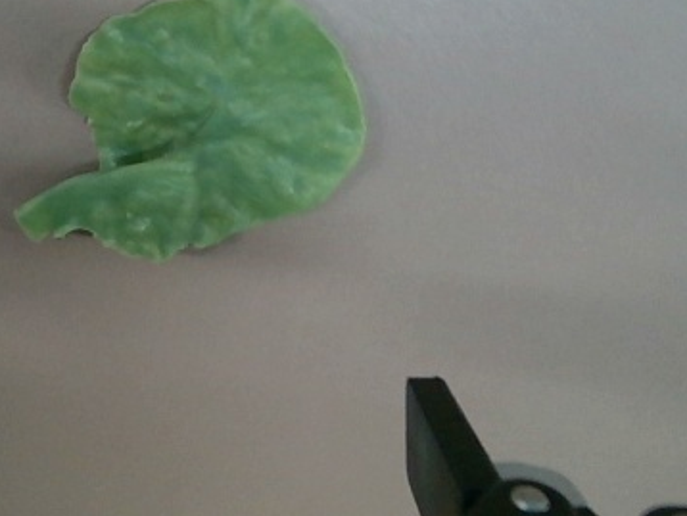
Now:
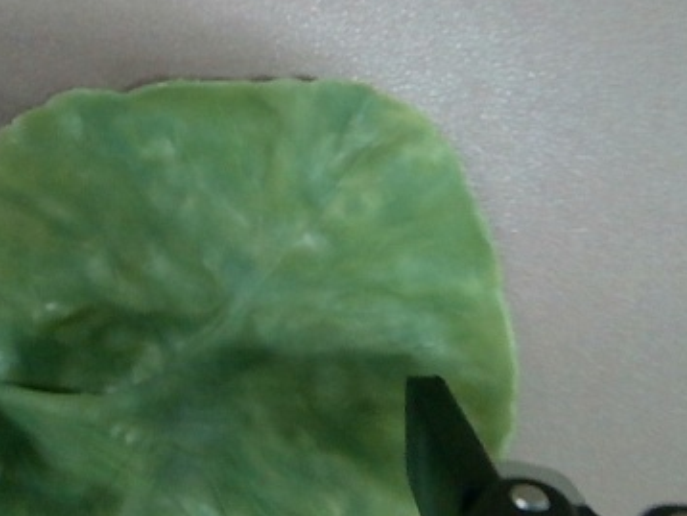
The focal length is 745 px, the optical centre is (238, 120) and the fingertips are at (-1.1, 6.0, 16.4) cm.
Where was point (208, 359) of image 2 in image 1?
[211, 131]
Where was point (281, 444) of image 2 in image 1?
[256, 163]
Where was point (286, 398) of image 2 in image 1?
[254, 140]
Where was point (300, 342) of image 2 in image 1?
[254, 112]
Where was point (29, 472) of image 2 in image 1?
[140, 203]
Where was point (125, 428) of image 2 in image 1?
[179, 171]
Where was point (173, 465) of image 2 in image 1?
[206, 186]
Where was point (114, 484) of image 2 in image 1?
[180, 199]
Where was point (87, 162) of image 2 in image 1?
[128, 50]
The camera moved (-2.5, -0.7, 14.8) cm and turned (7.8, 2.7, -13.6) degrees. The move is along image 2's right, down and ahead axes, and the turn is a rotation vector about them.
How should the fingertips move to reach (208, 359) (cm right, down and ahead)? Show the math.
Same point in image 1: (211, 131)
Lens distortion: small
With the camera's turn undone = (211, 131) rotated by (-7.8, -2.7, 13.6) degrees = (162, 222)
Disparity in y = 222 - 359 = -137 px
Pixels from centre = 222 - 120 = 102 px
Depth = (focal length * move down - pixels from centre * move ahead) / disparity = (745 * (-0.7) - 102 * 14.8) / (-137) = (-521.5 - 1509.6) / (-137) = -2031.1 / (-137) = 14.8 cm
Right of the camera = (x - centre x) * depth / focal length = (208 - 238) * 14.8 / 745 = -0.6 cm
Down from the camera = (y - centre y) * depth / focal length = (359 - 120) * 14.8 / 745 = 4.7 cm
Offset = (right, down, depth) - fingertips = (-0.6, 4.7, 14.8) - (-1.1, 6.0, 16.4) = (0.5, -1.3, -1.6) cm
Between the fingers? maybe
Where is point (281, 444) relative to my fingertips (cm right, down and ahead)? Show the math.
Same point in image 1: (256, 163)
Lens distortion: small
With the camera's turn undone = (256, 163) rotated by (-7.8, -2.7, 13.6) degrees = (198, 264)
Disparity in y = 264 - 444 = -180 px
Pixels from centre = 264 - 120 = 144 px
Depth = (focal length * move down - pixels from centre * move ahead) / disparity = (745 * (-0.7) - 144 * 14.8) / (-180) = (-521.5 - 2131.2) / (-180) = -2652.7 / (-180) = 14.7 cm
Right of the camera = (x - centre x) * depth / focal length = (281 - 238) * 14.7 / 745 = 0.8 cm
Down from the camera = (y - centre y) * depth / focal length = (444 - 120) * 14.7 / 745 = 6.4 cm
Offset = (right, down, depth) - fingertips = (0.8, 6.4, 14.7) - (-1.1, 6.0, 16.4) = (1.9, 0.4, -1.7) cm
Between the fingers? yes
